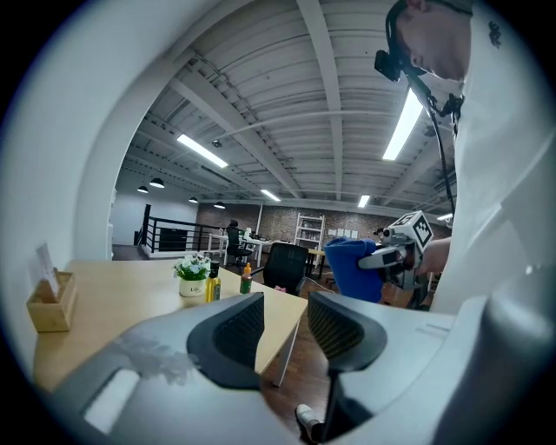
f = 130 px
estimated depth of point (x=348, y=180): 365.2 centimeters
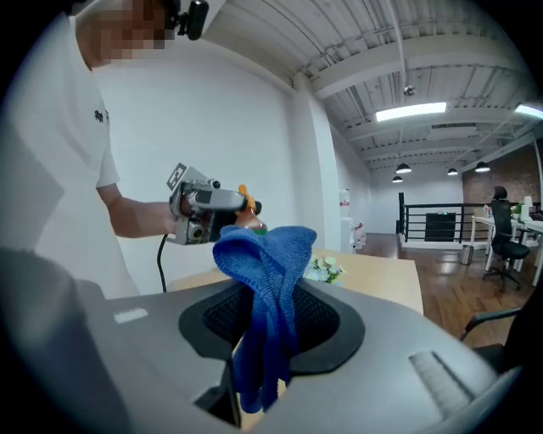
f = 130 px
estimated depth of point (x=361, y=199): 356.3 centimeters
